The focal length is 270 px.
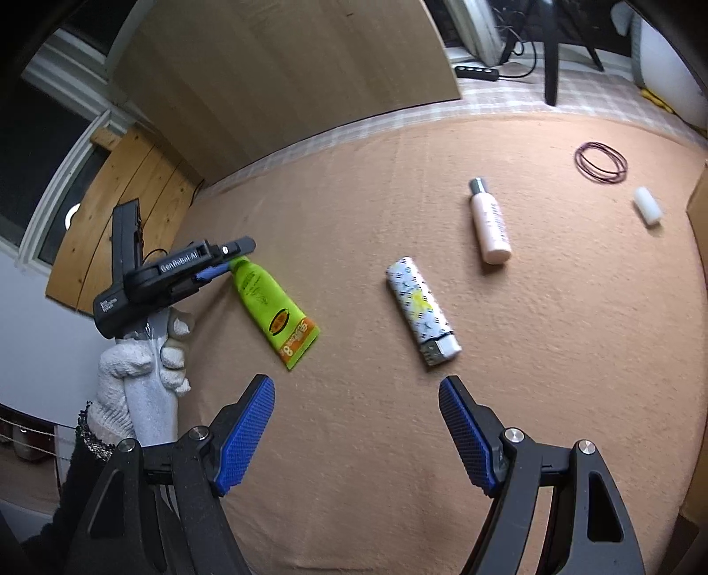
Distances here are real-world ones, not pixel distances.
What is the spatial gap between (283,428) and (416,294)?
0.162m

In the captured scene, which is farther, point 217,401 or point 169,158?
point 169,158

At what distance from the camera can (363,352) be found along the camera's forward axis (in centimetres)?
20.8

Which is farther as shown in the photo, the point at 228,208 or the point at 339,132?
the point at 228,208

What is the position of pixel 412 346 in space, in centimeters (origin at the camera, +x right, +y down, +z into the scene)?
(4.1, 2.7, 19.0)

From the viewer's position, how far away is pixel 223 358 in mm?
293

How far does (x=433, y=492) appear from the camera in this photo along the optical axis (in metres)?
0.147

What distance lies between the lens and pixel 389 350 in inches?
7.80

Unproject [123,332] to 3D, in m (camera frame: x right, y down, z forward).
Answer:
(-0.196, 0.021, 0.168)

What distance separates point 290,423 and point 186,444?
0.166 meters

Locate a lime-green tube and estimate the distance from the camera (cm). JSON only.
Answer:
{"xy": [270, 305], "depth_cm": 25.7}

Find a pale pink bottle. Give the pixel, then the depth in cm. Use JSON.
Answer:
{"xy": [489, 224], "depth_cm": 16.9}

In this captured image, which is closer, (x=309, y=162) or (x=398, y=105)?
(x=398, y=105)

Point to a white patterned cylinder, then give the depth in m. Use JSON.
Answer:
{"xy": [422, 312], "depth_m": 0.183}

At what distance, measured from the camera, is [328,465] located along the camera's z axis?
18.9 centimetres

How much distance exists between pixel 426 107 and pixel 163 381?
1.369ft

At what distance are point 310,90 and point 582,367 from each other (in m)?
0.434

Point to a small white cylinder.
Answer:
(647, 206)

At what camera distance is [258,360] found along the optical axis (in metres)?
0.262

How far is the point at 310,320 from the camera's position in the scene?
242 millimetres

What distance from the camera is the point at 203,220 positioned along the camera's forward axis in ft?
1.524
